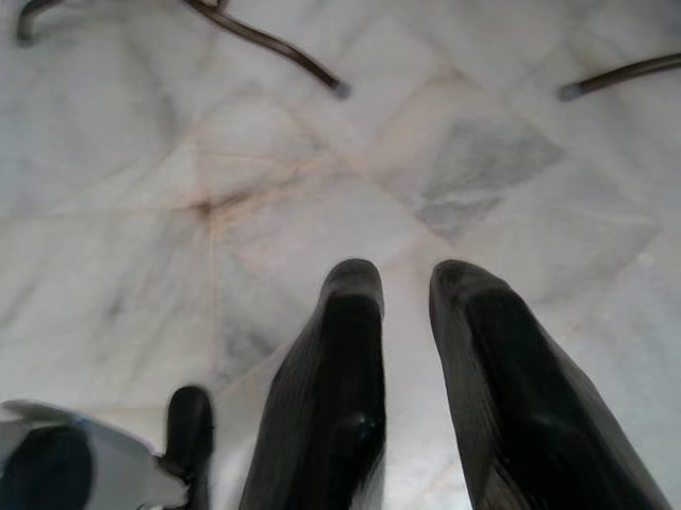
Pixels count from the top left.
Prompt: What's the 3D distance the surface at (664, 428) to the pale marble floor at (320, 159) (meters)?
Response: approx. 0.638 m

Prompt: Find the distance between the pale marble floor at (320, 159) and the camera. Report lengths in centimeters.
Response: approx. 73.0 cm

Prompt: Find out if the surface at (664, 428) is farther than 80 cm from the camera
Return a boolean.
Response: false

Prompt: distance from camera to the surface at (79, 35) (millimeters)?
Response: approx. 854 mm

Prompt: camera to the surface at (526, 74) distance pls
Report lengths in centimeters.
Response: approx. 79.0 cm

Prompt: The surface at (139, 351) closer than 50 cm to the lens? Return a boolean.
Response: false

